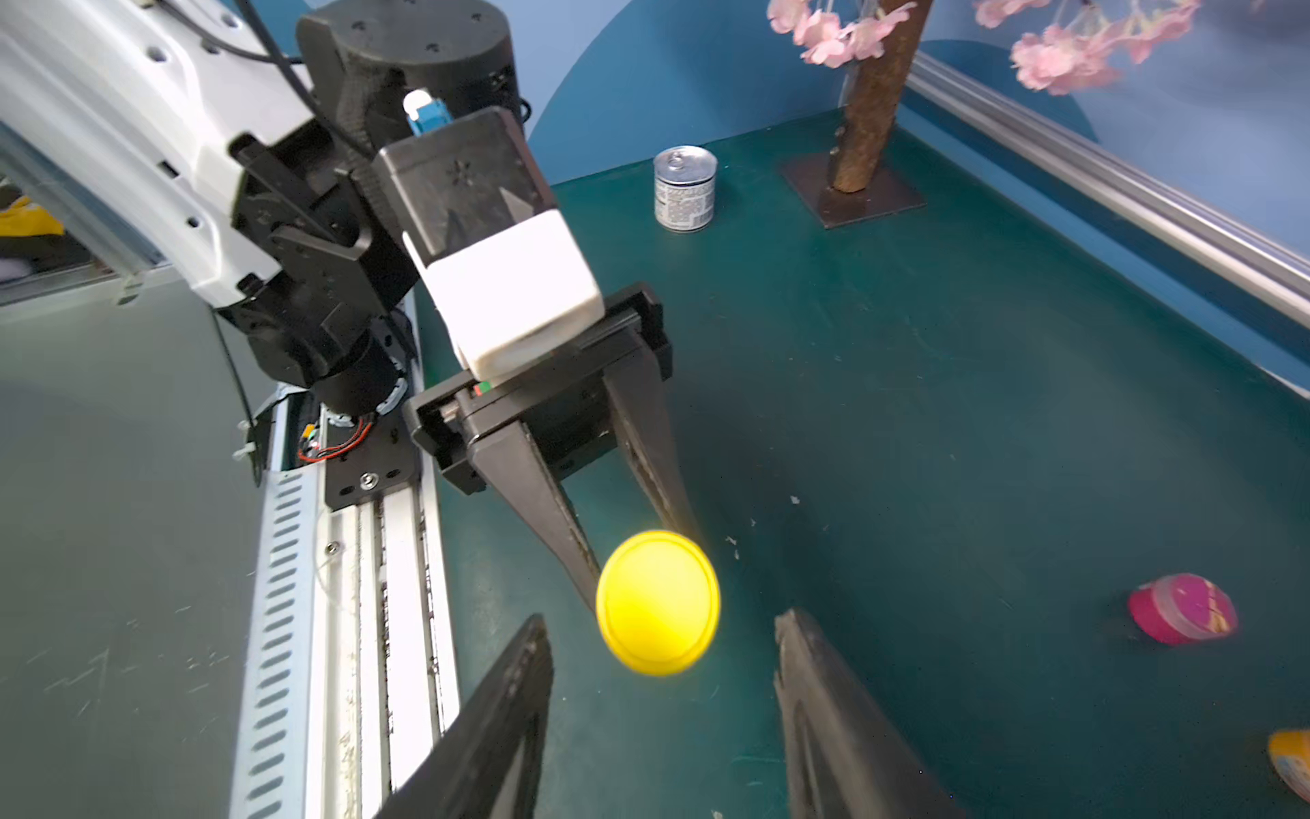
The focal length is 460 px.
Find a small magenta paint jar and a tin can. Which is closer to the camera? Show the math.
Small magenta paint jar: at (1180, 607), depth ≈ 28.5 cm
Tin can: at (684, 166), depth ≈ 54.6 cm
Compare the depths: 28.5 < 54.6
Closer to the camera: small magenta paint jar
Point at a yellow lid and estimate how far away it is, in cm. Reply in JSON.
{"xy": [657, 595], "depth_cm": 11.8}
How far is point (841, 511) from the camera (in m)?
0.361
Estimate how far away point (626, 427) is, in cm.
17.3
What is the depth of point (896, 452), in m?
0.389
